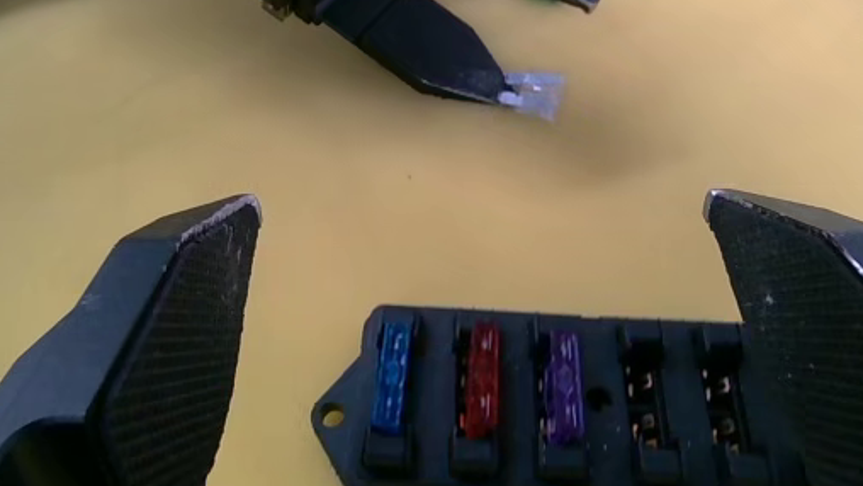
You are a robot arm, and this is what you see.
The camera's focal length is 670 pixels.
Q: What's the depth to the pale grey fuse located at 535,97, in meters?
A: 0.205 meters
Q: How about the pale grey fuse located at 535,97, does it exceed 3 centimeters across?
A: no
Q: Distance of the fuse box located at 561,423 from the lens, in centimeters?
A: 11.8 centimeters
